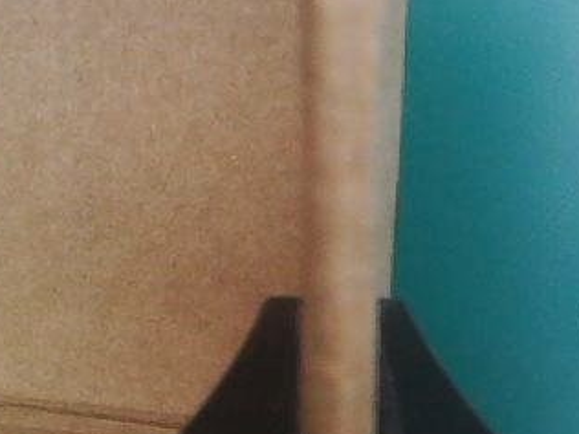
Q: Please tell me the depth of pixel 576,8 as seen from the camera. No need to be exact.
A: 273mm
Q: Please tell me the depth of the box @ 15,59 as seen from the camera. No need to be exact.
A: 169mm
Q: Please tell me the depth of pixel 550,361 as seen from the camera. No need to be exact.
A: 274mm
